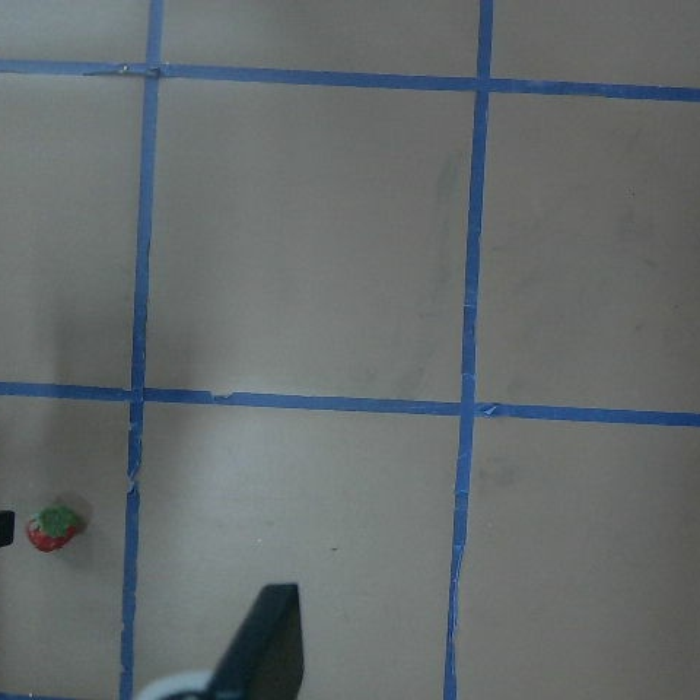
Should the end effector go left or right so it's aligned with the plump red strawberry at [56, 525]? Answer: Left.
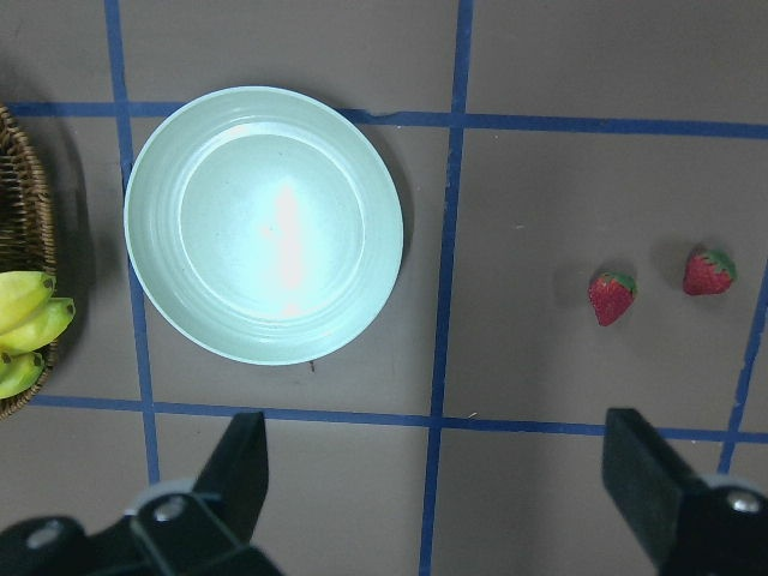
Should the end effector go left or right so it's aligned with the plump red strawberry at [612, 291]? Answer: Right.
